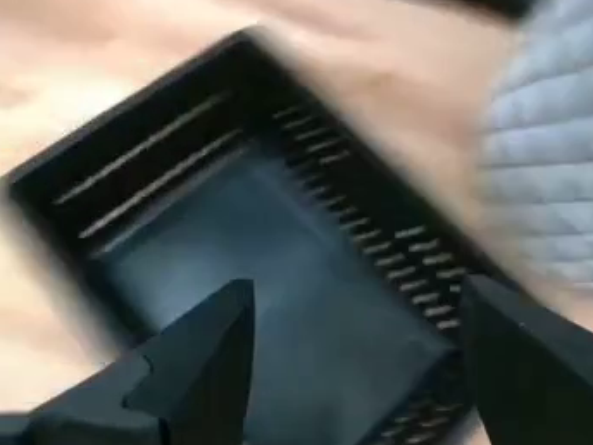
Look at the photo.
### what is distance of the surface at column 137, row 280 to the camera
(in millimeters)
243 millimeters

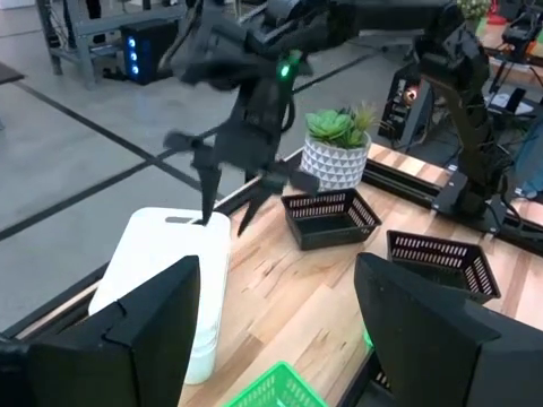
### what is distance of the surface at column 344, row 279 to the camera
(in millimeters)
622 millimeters

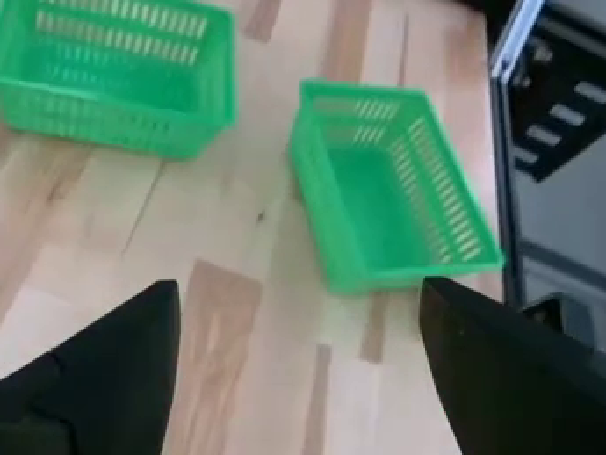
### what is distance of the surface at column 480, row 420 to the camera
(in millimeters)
88 millimeters

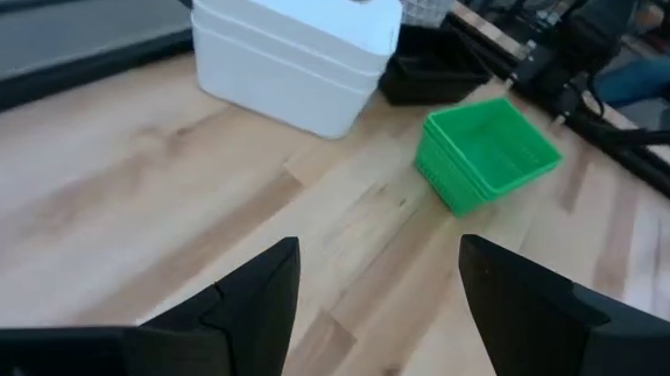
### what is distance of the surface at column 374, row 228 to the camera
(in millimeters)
386 millimeters

